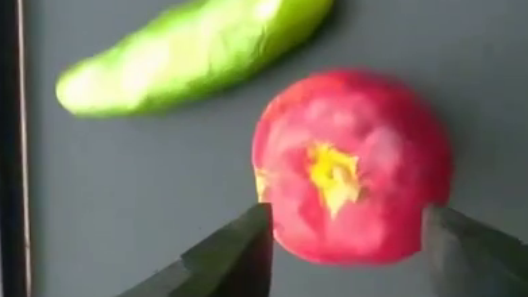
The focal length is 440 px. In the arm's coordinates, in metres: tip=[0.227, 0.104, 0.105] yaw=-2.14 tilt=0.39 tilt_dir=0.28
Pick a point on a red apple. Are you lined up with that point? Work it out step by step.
Red apple: pixel (349, 169)
Going straight down, the gripper lands at: (376, 202)
Error right in the picture ≈ -0.009 m
Error up in the picture ≈ 0.010 m
Picture right, in the arm's axes = (cos(yaw), sin(yaw)) = (cos(-2.14), sin(-2.14)) = (-0.539, -0.842)
Picture up, in the arm's axes = (-sin(yaw), cos(yaw)) = (0.842, -0.539)
Move = error right × picture right + error up × picture up = -0.009 × (-0.539, -0.842) + 0.010 × (0.842, -0.539) = (0.013, 0.002) m
New position = tip + move = (0.227, 0.104) + (0.013, 0.002) = (0.240, 0.106) m
Distance to move = √(0.013² + 0.002²) = 0.013 m
Lined up (within 0.02 m)? 0.013 < 0.02, so yes
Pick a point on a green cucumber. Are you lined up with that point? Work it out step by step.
Green cucumber: pixel (201, 34)
Going straight down, the gripper lands at: (376, 202)
Error right in the picture ≈ -0.085 m
Error up in the picture ≈ 0.064 m
Picture right, in the arm's axes = (cos(yaw), sin(yaw)) = (cos(-2.14), sin(-2.14)) = (-0.539, -0.842)
Picture up, in the arm's axes = (-sin(yaw), cos(yaw)) = (0.842, -0.539)
Move = error right × picture right + error up × picture up = -0.085 × (-0.539, -0.842) + 0.064 × (0.842, -0.539) = (0.100, 0.037) m
New position = tip + move = (0.227, 0.104) + (0.100, 0.037) = (0.327, 0.141) m
Distance to move = √(0.100² + 0.037²) = 0.107 m
Lined up (within 0.02 m)? 0.107 ≥ 0.02, so no
